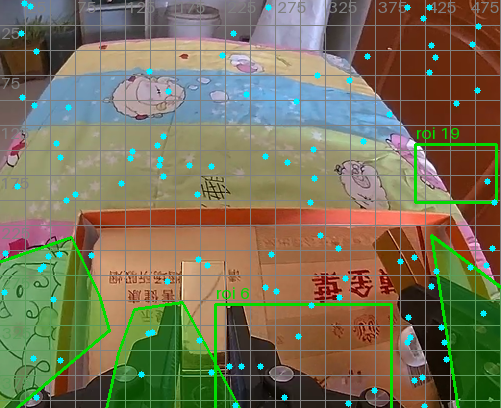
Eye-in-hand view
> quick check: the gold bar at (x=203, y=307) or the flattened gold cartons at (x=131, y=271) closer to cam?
gold bar
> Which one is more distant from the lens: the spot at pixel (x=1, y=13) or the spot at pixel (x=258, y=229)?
spot at pixel (x=1, y=13)
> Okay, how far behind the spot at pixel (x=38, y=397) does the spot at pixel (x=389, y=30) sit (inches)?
26.8
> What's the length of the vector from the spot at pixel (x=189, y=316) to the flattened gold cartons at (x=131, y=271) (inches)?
3.0
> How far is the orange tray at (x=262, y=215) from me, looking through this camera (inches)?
7.9
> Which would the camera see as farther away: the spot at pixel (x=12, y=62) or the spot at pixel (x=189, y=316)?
spot at pixel (x=12, y=62)
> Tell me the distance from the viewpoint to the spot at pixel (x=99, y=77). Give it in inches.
13.8
